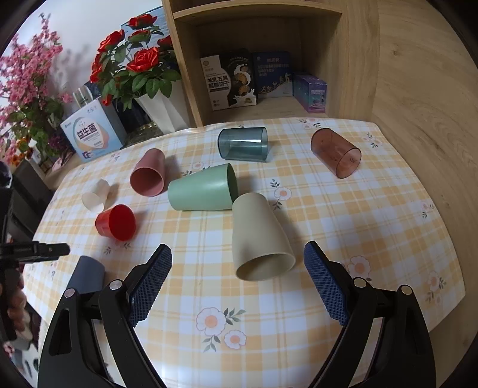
Input: Counting sideways only, which of the red cup at (116, 223) or the green cup at (209, 189) sits farther from the right side of the frame?
Output: the red cup
Input: Suppose a tracker confused the two and placed the red cup at (116, 223) at the translucent brown cup at (336, 151)'s location. In the image, is its error toward the right or left?
Output: right
Input: Suppose the translucent brown cup at (336, 151) is to be moved into the beige cup at (264, 245)'s column of the photo. Is the needed shift toward the left?
Output: yes
Input: Using a camera frame where z increases straight out from the lens, is the z value of the beige cup at (264, 245) larger than that of the translucent brown cup at (336, 151)?
Output: no
